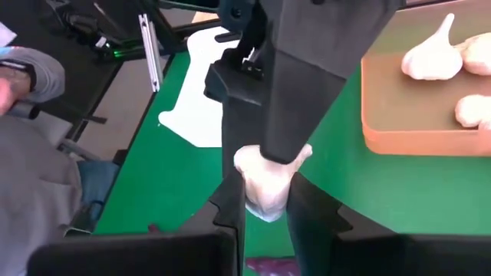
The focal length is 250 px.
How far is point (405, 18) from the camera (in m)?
0.397
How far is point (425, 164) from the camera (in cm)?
28.3
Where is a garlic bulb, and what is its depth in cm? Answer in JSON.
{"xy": [432, 60], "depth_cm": 30.3}
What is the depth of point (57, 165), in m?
0.421
